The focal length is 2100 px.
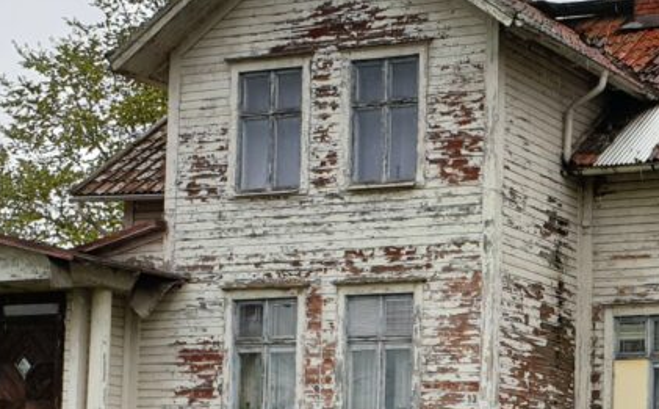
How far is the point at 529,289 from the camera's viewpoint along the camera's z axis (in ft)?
79.8

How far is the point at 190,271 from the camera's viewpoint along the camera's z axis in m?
25.8

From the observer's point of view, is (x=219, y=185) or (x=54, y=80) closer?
(x=219, y=185)

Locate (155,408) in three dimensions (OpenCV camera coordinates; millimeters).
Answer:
(-2109, 2474, 25739)

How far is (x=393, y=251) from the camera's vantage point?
24.4 m

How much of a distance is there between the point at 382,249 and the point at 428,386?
1723 mm

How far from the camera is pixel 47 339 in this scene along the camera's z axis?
25.3 meters

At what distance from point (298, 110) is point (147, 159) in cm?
346

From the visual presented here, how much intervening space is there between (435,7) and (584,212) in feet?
10.4

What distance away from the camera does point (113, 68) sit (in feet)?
86.7

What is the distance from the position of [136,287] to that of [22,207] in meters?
14.4

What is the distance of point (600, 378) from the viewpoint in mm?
25051

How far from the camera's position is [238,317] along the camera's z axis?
2549cm

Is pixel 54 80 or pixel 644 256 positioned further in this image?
pixel 54 80

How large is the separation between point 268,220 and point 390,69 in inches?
92.9

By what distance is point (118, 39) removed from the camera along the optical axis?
39.5 meters

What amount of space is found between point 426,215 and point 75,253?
13.5 ft

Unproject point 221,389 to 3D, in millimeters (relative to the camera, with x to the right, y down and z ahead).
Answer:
(-1291, 2213, 25316)

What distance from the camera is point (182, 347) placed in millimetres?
25677

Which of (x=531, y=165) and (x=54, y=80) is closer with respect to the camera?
(x=531, y=165)

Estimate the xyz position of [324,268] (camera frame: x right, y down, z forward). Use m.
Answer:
(-0.05, 0.76, 24.87)
